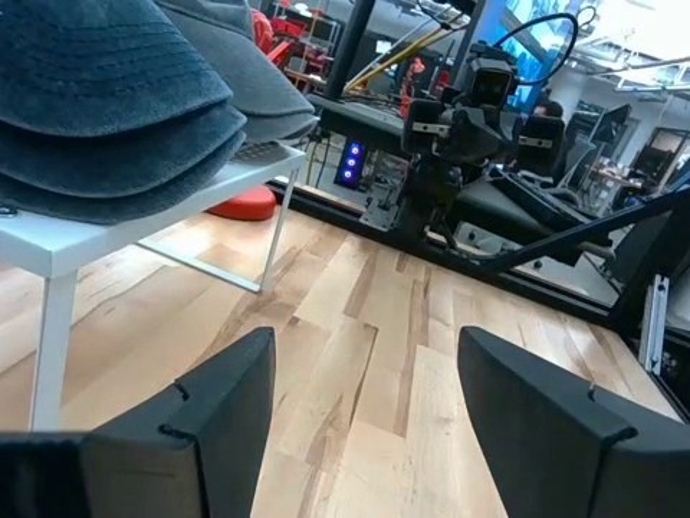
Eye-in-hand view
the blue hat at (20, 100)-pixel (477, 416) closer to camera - Pixel (477, 416)
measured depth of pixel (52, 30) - 17.8 cm
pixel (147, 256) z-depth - 50.0 cm
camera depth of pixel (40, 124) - 17.1 cm
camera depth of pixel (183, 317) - 41.8 cm
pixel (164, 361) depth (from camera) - 34.9 cm
